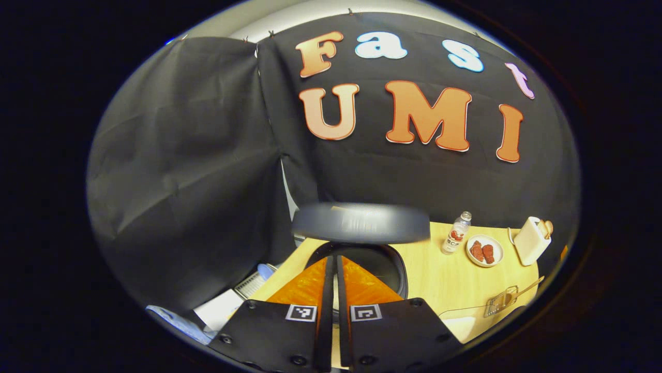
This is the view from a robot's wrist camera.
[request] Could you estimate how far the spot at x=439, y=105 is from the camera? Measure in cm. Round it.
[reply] 48
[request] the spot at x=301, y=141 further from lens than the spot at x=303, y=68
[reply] Yes.
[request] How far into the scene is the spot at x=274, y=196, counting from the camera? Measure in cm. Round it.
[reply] 106
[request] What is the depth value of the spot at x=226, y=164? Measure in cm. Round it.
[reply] 67
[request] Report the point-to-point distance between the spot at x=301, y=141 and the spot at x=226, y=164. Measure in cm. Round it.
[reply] 49
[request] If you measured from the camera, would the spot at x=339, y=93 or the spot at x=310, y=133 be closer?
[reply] spot at x=339, y=93
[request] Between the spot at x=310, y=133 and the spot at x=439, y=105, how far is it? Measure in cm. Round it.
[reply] 72
